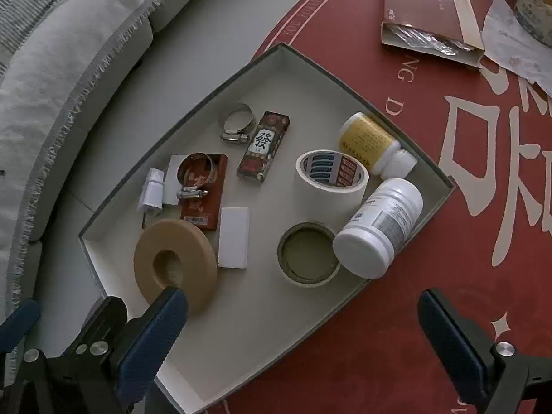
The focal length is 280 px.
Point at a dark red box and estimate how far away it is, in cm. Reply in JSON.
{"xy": [263, 147], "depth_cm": 23.5}
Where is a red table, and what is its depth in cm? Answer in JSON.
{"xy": [502, 261], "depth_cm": 20.4}
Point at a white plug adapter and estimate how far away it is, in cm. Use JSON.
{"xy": [151, 193], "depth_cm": 22.4}
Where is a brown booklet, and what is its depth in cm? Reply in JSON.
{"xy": [428, 1], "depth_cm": 25.5}
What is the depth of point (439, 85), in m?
0.25
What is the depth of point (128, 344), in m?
0.07
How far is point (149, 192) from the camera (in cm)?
22.2
